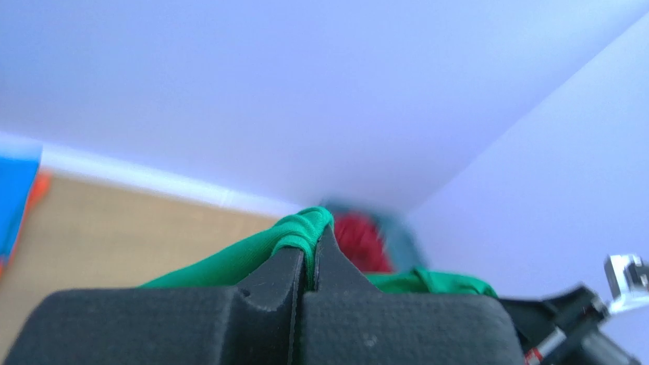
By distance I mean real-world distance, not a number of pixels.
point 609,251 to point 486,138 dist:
14.5 in
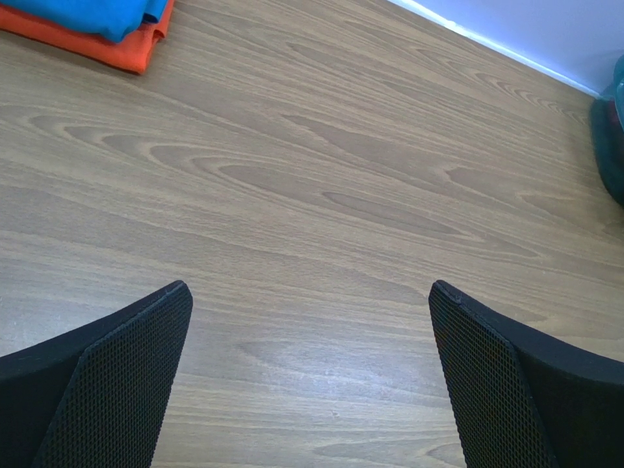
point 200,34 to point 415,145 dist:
9.7 in
